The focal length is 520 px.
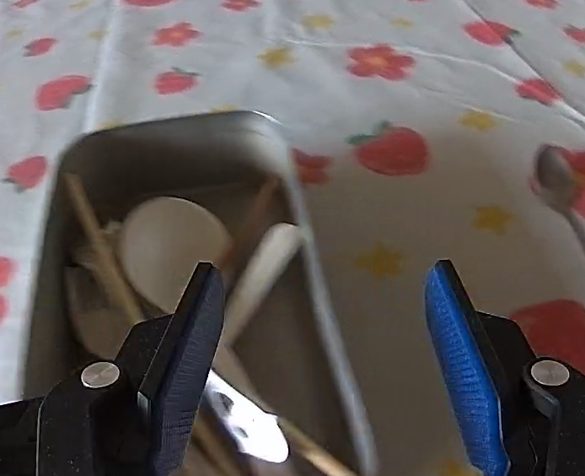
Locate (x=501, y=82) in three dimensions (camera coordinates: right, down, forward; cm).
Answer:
(16.5, -11.9, 37.2)

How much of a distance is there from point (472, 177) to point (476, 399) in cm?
24.5

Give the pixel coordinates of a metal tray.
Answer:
[321, 308]

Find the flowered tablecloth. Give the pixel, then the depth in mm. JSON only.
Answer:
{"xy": [412, 44], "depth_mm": 411}

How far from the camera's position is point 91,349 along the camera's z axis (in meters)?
0.228

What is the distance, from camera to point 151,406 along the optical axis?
79 millimetres

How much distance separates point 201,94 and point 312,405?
0.806ft

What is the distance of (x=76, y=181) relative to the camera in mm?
254

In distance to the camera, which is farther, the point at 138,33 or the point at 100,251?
the point at 138,33

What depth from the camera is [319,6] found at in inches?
18.21

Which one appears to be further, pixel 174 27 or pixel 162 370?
pixel 174 27

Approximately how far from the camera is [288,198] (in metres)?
0.286

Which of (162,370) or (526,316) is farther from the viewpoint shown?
(526,316)

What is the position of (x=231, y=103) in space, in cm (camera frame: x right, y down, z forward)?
(-4.5, -9.6, 36.3)

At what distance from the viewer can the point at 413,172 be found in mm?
312

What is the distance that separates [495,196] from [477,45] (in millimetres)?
184

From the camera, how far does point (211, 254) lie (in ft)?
0.836

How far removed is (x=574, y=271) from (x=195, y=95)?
0.936 ft

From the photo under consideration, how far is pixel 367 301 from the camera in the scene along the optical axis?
256mm
